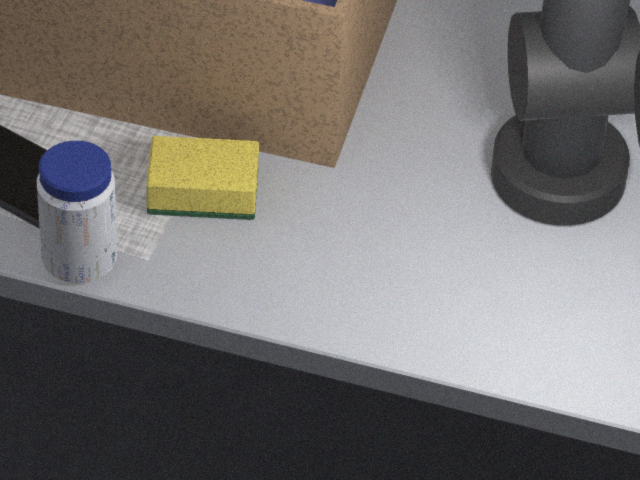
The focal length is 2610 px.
> How wide is the sponge at 202,177, for grasping purposes in meters?
0.09 m.
> How broad is the jar at 77,211 in meters?
0.06 m.
> Please, the length of the jar at 77,211 in meters?
0.12 m.
> how far the sponge at 202,177 from the jar at 77,211
In meters, please.
0.14 m.
> If I'm looking through this camera, how far away is the sponge at 202,177 in meters?
2.10 m.
> What's the range from the camera to the jar at 77,211 in meters?
2.00 m.
